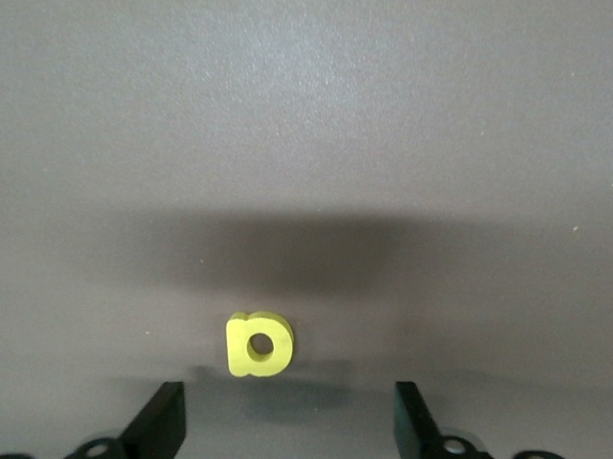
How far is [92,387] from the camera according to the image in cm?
16.8

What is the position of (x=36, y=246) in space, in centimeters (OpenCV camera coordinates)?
(-10.2, 0.7, 15.8)

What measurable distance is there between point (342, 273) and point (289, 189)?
38mm

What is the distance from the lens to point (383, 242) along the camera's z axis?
0.158 m

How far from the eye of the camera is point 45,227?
0.157 metres

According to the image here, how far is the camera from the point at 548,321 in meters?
0.163

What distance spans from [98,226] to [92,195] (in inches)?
0.46

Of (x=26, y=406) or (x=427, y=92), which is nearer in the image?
(x=427, y=92)

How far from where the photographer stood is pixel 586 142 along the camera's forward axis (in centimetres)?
15.1

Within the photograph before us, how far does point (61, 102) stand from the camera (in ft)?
0.490

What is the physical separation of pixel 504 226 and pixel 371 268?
0.053 metres

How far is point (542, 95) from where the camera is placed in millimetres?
149

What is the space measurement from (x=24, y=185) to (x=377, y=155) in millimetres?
131

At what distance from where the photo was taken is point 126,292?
16.1cm

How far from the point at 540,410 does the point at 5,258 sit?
0.734 ft

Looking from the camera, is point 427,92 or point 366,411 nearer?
point 427,92

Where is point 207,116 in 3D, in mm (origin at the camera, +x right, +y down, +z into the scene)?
(-36, -41, 150)

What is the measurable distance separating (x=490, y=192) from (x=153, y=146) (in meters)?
0.126

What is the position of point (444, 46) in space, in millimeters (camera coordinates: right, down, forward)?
(49, -65, 146)

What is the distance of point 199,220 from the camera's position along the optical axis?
157mm
